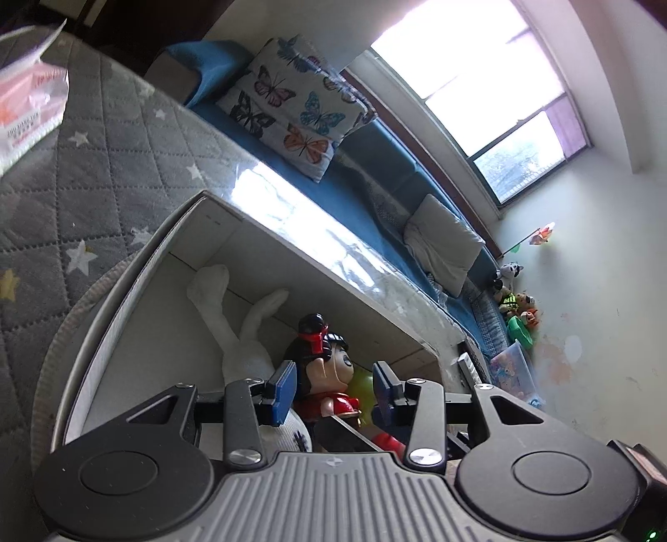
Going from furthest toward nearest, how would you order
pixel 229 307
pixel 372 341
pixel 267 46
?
1. pixel 267 46
2. pixel 372 341
3. pixel 229 307

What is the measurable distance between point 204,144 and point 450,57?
2501 mm

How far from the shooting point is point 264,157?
3.687 feet

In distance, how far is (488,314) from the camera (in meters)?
2.094

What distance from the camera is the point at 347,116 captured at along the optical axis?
1289 millimetres

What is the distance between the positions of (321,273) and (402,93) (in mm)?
2309

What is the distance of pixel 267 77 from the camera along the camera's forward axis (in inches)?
43.29

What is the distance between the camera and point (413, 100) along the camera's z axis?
1.971 m

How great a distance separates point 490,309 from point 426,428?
233.1cm

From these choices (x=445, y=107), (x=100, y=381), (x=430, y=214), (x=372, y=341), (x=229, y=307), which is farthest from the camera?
(x=445, y=107)

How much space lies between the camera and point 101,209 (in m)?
0.184

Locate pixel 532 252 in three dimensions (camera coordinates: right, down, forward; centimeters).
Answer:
(168.5, -35.8, 226.5)

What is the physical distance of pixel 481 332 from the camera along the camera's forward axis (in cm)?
206.4

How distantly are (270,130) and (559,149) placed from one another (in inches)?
110.47

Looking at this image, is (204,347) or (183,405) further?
(204,347)

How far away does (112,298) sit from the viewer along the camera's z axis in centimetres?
10.6

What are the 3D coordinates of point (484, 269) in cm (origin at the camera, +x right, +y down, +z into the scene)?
(112.9, -18.8, 217.0)

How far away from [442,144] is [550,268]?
1334mm

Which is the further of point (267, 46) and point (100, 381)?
point (267, 46)

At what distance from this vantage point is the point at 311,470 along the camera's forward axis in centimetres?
5.7

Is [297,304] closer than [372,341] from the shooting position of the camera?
Yes

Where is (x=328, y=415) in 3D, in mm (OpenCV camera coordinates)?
(-5, 80, 195)

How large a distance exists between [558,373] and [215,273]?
7.342 feet
